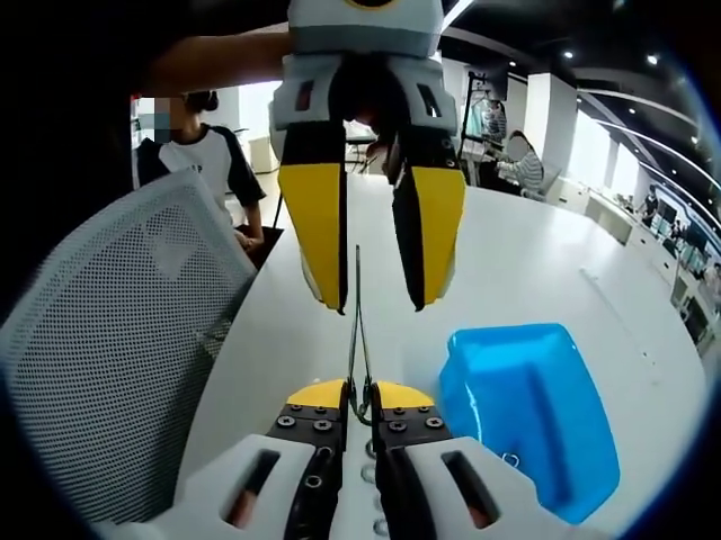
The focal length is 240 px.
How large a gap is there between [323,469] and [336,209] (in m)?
0.074

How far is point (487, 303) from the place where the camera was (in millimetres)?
253

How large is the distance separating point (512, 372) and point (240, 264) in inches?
12.36

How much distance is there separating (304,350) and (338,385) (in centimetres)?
10.1

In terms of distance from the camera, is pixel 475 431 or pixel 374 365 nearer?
pixel 475 431

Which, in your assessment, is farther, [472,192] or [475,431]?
[472,192]

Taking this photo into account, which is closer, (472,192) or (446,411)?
(446,411)

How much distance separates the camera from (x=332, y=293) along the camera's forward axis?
0.072 metres

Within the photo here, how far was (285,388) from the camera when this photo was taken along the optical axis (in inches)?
6.46

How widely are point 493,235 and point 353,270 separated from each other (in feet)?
0.949

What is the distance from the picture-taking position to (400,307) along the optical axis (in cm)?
24.4

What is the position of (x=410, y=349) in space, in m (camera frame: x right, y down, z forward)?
(0.042, 0.066, 0.202)

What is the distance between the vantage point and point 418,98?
0.255ft

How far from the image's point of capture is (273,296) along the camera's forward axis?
0.811 ft

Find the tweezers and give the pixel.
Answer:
(356,326)

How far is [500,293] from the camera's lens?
0.268 m

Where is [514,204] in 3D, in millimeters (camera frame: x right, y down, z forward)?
(460, -216, 598)

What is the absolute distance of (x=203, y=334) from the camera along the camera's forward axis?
195 millimetres
